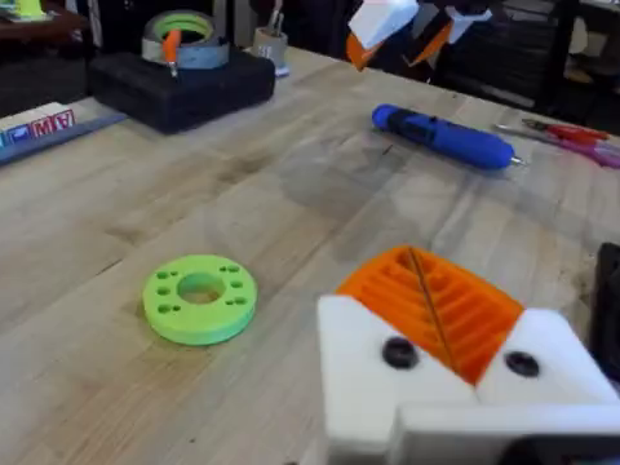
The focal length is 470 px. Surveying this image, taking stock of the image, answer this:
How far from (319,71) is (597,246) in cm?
60.3

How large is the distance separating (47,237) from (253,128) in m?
0.337

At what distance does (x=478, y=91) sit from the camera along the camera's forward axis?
181.3 cm

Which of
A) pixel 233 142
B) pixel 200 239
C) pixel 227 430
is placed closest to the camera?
pixel 227 430

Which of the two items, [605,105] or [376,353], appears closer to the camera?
[376,353]

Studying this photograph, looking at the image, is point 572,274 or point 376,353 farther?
point 572,274

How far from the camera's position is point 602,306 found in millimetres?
432

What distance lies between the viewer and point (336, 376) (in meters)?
0.107

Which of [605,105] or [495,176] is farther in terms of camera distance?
[605,105]

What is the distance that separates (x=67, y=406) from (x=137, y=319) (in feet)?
0.270

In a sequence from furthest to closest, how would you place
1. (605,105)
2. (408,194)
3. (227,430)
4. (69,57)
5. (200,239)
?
(69,57) > (605,105) > (408,194) > (200,239) > (227,430)

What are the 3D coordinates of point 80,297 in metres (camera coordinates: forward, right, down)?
(0.379, -0.188, 0.053)

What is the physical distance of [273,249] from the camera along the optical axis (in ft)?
1.509

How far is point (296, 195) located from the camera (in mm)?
546

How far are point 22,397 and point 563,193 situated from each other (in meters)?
0.640

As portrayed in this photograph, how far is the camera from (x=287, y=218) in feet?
1.662

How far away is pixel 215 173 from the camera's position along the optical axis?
22.23 inches

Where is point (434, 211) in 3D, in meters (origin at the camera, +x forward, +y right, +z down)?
(0.556, 0.146, -0.025)

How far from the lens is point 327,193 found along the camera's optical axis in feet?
1.836

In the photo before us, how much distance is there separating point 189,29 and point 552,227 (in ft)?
1.901

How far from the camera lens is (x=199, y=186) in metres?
0.539

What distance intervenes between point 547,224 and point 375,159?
22.7 cm

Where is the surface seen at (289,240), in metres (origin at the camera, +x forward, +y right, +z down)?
(0.475, -0.020, 0.008)
